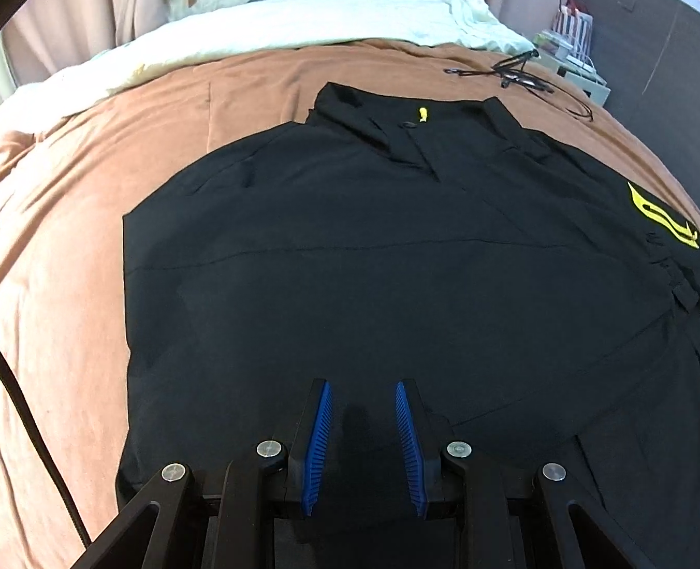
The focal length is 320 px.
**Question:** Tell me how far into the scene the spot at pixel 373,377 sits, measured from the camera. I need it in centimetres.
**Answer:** 16

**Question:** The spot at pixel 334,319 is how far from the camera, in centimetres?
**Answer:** 18

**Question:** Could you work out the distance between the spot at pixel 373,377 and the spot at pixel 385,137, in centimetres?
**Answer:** 21

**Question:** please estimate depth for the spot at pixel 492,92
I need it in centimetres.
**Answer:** 42

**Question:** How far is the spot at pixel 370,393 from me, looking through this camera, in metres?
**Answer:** 0.16

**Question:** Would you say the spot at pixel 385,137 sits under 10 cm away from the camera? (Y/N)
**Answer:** N

